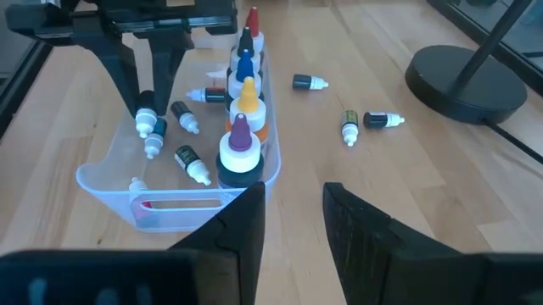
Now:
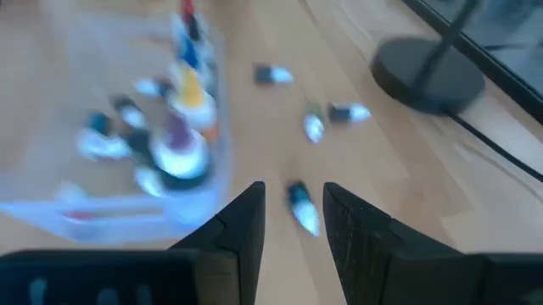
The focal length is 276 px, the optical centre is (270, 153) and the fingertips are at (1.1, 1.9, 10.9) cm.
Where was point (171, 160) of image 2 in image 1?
[232, 158]
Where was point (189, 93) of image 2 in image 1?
[246, 99]
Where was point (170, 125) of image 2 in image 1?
[232, 128]
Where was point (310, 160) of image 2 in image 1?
[347, 164]
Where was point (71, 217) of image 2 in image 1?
[141, 204]
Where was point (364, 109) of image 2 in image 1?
[399, 117]
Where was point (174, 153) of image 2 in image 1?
[235, 152]
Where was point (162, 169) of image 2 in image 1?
[224, 166]
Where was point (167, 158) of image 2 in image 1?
[228, 156]
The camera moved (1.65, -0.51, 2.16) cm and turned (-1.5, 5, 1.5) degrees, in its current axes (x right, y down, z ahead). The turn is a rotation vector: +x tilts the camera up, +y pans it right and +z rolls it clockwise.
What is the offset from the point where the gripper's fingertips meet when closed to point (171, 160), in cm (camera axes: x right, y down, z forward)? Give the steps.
Match in image 1: (232, 158)
Lens distortion: small
Without the rotation = (232, 158) rotated by (1.5, -5, -1.5) degrees = (207, 152)
Shift in x = 207 − 171 = 36 px
Pixels from centre = 207 − 270 = -63 px
Depth = (focal length × move right − pixels from centre × move ahead) / shift = (276 × 1.65 − (-63) × 2.16) / 36 = (455.4 − (-136.08)) / 36 = 591.48 / 36 = 16.4 cm
Right of the camera = (x − centre x) × depth / focal length = (171 − 270) × 16.4 / 276 = -5.9 cm
Down from the camera = (y − centre y) × depth / focal length = (160 − 153) × 16.4 / 276 = 0.4 cm
From the fingertips = (right, down, depth) − fingertips = (-5.9, 0.4, 16.4) − (1.1, 1.9, 10.9) = (-7.0, -1.5, 5.5) cm
Between the fingers? no
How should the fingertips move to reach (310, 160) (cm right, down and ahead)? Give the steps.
Match in image 1: (347, 164)
Lens distortion: small
Without the rotation = (347, 164) rotated by (1.5, -5, -1.5) degrees = (322, 155)
Shift in x = 322 − 310 = 12 px
Pixels from centre = 322 − 270 = 52 px
Depth = (focal length × move right − pixels from centre × move ahead) / shift = (276 × 1.65 − 52 × 2.16) / 12 = (455.4 − 112.32) / 12 = 343.08 / 12 = 28.6 cm
Right of the camera = (x − centre x) × depth / focal length = (310 − 270) × 28.6 / 276 = 4.1 cm
Down from the camera = (y − centre y) × depth / focal length = (160 − 153) × 28.6 / 276 = 0.7 cm
From the fingertips = (right, down, depth) − fingertips = (4.1, 0.7, 28.6) − (1.1, 1.9, 10.9) = (3.0, -1.2, 17.7) cm
Between the fingers? no
